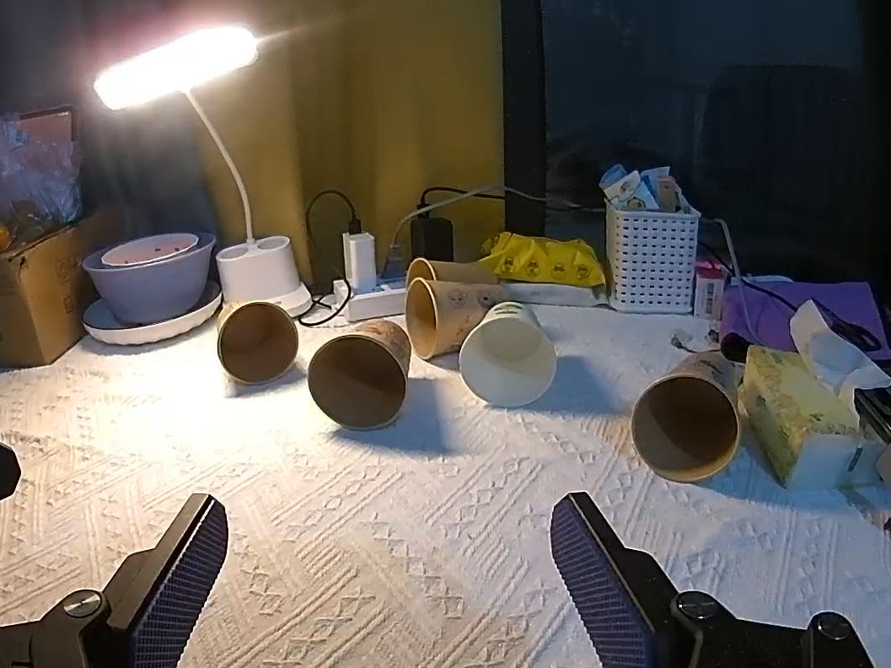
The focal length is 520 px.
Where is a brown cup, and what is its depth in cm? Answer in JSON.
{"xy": [356, 372], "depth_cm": 37.9}
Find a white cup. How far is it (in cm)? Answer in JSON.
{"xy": [506, 360], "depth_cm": 37.3}
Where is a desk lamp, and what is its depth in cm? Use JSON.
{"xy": [253, 269], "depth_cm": 57.4}
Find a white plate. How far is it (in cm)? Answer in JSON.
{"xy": [99, 322], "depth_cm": 52.9}
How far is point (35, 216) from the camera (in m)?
0.498
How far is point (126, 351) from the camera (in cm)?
51.2
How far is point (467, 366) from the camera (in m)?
0.383
